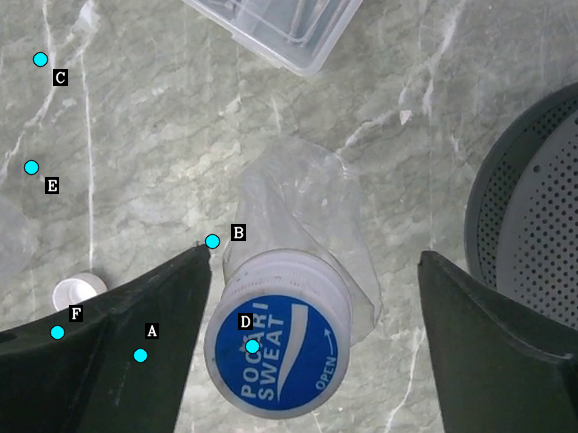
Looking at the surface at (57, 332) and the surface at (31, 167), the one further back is the surface at (31, 167).
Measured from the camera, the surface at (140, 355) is 4 in away.
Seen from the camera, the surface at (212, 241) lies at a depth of 12 in.
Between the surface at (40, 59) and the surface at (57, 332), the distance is 11 in.
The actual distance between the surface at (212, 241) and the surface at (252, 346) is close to 9 in.
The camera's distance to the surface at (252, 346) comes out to 4 in.
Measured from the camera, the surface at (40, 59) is 12 in away.
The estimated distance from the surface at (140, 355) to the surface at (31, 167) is 10 in.
